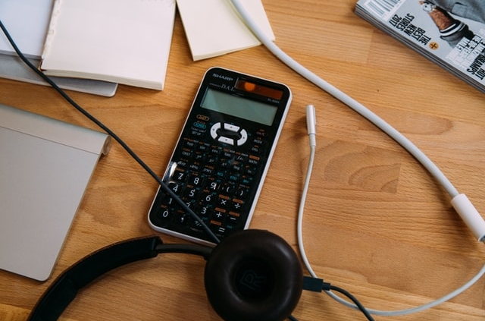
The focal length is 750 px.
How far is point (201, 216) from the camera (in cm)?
63.1
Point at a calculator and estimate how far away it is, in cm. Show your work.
Position in the image: (220, 156)
Endpoints: (184, 238), (257, 77)
Apparent size = sqrt((257 - 184)^2 + (238 - 77)^2) = 177 px
True size ≈ 15.3 cm
Depth = focal length * true size / apparent size = 750 * 15.3 / 177 = 64.8 cm
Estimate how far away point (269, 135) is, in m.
0.66
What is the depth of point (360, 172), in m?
0.65
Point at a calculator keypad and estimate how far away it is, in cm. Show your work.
Position in the image: (209, 187)
Endpoints: (161, 227), (262, 140)
Apparent size = sqrt((262 - 161)^2 + (227 - 140)^2) = 133 px
True size ≈ 11.3 cm
Depth = focal length * true size / apparent size = 750 * 11.3 / 133 = 63.7 cm
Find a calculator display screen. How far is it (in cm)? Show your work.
Position in the image: (239, 107)
Endpoints: (204, 97), (273, 116)
Apparent size = sqrt((273 - 204)^2 + (116 - 97)^2) = 72 px
True size ≈ 6.4 cm
Depth = focal length * true size / apparent size = 750 * 6.4 / 72 = 66.7 cm
